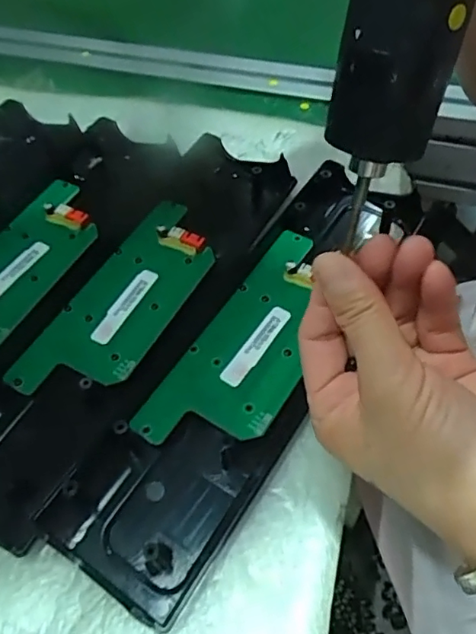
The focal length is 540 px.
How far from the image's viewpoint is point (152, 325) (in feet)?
0.91

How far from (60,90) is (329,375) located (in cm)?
33.6

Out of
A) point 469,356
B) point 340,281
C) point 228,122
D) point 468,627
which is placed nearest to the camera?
point 340,281

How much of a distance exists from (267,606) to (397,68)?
0.20m

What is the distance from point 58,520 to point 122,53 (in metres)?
0.38

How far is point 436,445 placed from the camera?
0.17m

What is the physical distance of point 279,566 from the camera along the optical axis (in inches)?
8.80

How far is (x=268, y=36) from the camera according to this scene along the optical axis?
578 millimetres

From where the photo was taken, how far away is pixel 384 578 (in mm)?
332

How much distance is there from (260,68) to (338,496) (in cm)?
34.0

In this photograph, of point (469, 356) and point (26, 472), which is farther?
point (26, 472)

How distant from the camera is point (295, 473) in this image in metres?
0.24

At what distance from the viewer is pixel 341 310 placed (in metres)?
0.20

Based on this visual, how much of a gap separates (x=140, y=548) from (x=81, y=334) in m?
0.11

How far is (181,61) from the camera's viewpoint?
0.44m

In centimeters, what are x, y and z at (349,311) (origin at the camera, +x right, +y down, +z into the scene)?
(4.0, -0.2, 19.7)

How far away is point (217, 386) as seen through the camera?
0.837 feet

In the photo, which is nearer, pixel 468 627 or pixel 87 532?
pixel 87 532

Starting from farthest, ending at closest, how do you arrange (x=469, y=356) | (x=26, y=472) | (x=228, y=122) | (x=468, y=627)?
(x=228, y=122)
(x=468, y=627)
(x=26, y=472)
(x=469, y=356)

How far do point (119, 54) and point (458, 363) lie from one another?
0.39m

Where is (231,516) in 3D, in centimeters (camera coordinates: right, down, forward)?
(-0.3, 8.4, 23.2)

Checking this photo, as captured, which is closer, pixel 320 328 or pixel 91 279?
pixel 320 328

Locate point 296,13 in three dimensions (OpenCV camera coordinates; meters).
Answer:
(0.062, -0.323, 0.562)
